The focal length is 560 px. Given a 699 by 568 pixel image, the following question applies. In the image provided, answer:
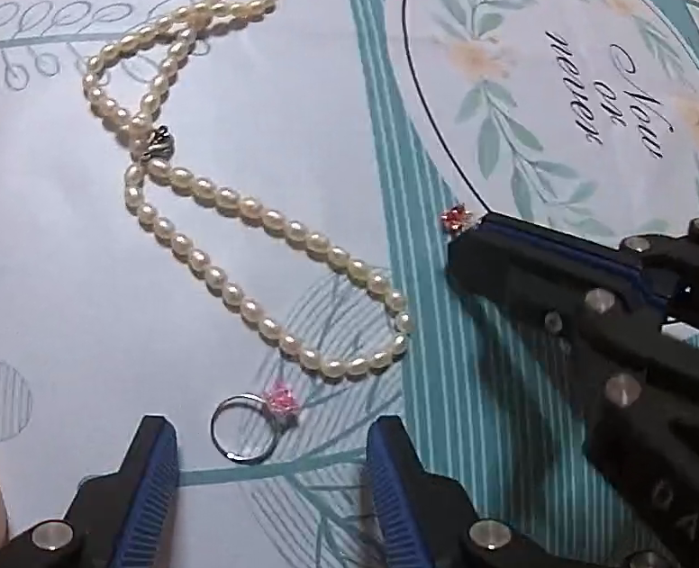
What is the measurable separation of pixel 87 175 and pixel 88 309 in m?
0.037

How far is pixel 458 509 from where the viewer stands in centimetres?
9.0

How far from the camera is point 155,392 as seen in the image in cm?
12.8

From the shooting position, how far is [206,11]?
0.500 ft

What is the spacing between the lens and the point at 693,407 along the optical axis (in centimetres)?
8.8

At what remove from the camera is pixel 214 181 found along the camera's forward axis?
0.480 ft

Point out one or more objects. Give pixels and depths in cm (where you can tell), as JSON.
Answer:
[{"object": "pink stone", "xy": [255, 425], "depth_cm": 13.4}, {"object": "pearl necklace", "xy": [196, 182]}, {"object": "patterned cloth", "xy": [557, 110], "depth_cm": 19.4}, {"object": "red stone", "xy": [458, 220]}]

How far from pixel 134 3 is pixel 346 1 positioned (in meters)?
0.073

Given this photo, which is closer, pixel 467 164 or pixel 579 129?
pixel 467 164

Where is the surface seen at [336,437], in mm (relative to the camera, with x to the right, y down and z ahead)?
(-3, 39, 140)

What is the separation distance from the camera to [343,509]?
13.5 cm

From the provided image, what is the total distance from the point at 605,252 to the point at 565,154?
7.0 centimetres

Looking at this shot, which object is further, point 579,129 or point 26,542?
point 579,129

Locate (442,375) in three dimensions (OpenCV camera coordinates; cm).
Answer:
(2.6, 2.6, 15.3)

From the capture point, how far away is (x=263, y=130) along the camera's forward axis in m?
0.155

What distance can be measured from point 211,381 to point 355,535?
56 mm

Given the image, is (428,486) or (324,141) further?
(324,141)

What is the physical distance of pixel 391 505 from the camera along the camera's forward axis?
0.331 feet
